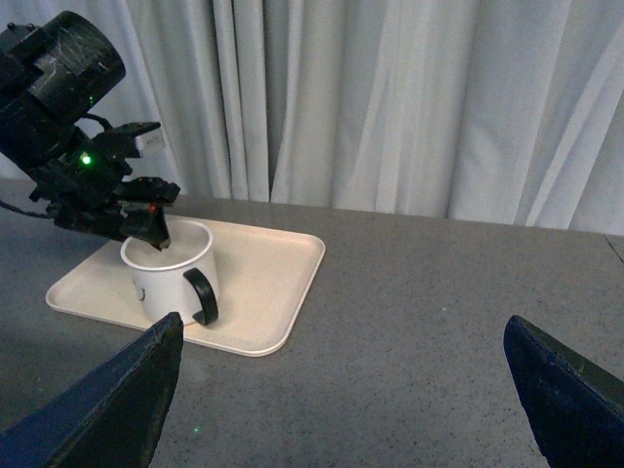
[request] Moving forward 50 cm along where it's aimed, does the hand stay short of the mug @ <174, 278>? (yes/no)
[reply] No
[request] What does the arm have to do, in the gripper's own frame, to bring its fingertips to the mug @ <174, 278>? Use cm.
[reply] Left: 14.3 cm; down: 15.2 cm; forward: 23.0 cm
